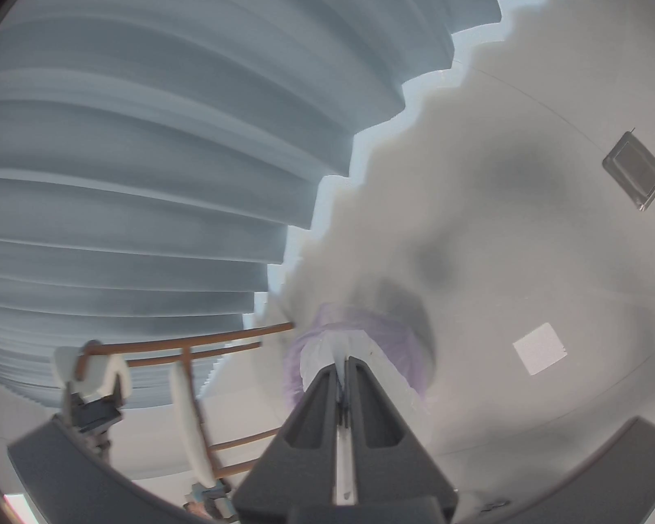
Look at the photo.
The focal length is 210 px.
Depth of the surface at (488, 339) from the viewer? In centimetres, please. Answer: About 32.3 cm
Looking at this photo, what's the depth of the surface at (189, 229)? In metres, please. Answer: About 0.555 m
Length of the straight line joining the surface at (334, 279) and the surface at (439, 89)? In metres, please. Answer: About 0.608 m
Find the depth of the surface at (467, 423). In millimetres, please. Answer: About 326 mm
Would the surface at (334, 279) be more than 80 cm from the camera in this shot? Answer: No
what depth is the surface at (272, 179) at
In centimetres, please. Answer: About 55.9 cm
